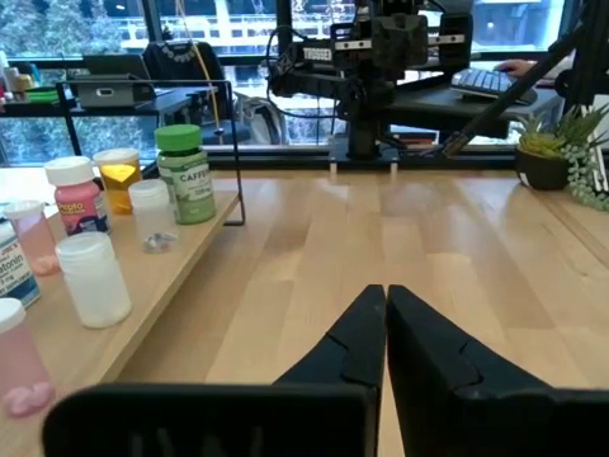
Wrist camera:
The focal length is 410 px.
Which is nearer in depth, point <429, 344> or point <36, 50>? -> point <429, 344>
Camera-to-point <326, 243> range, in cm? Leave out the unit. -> 49
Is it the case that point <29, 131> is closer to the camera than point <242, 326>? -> no
